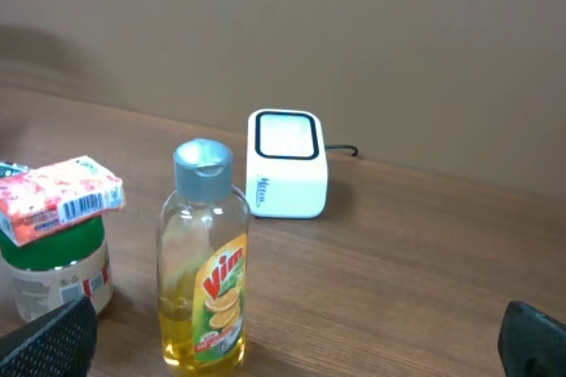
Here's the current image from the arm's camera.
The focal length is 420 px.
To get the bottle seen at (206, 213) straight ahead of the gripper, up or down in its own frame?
down

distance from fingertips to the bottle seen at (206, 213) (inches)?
5.6 inches

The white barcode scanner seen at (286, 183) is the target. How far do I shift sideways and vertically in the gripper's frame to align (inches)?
left: 0.6 inches and down: 5.2 inches

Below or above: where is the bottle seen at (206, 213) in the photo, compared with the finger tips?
above

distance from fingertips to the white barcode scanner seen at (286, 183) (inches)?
14.2 inches

